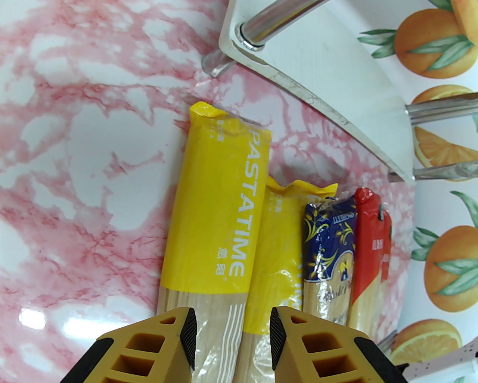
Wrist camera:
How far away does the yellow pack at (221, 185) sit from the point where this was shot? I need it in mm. 200 mm.
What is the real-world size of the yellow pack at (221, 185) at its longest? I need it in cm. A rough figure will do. 15 cm.
